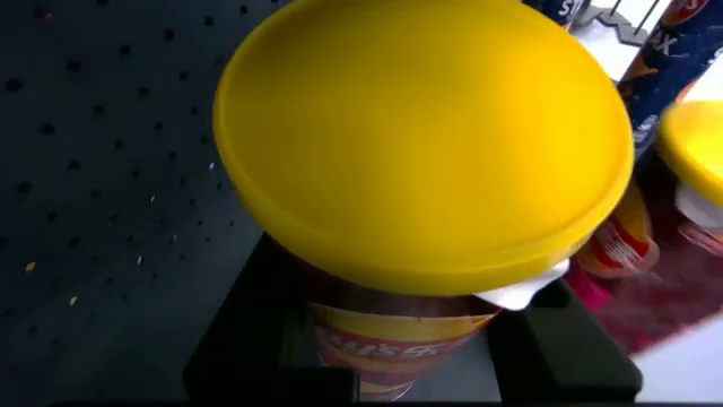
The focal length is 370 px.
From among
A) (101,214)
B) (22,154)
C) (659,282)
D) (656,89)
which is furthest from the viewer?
(656,89)

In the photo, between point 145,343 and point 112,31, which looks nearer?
point 112,31

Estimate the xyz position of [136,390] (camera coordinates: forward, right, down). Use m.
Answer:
(0.266, -0.167, 0.131)

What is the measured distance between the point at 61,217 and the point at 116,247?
0.05m

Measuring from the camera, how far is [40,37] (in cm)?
18.6

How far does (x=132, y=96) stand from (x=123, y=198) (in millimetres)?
75

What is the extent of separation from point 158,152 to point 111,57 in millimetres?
70

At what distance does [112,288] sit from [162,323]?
4.8 cm

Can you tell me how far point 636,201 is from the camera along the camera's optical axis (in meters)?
0.15

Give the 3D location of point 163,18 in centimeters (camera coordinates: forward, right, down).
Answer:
(22.3, -12.4, -11.8)

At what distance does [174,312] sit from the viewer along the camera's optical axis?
0.30 m

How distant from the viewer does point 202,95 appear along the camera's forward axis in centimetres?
26.7

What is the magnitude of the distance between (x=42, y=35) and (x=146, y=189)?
0.369 feet

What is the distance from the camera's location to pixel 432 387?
0.27 meters

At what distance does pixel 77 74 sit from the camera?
0.671 feet

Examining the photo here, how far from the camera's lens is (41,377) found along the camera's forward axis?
0.27 metres

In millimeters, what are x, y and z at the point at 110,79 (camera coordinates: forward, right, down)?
(218, -153, -79)

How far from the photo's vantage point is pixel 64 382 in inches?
10.49

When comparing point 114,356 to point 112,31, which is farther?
point 114,356

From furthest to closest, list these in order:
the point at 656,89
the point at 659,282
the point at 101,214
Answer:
the point at 656,89
the point at 101,214
the point at 659,282

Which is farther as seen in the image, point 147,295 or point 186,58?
point 147,295

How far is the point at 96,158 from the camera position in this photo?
0.770 feet

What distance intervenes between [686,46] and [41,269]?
57.8 centimetres
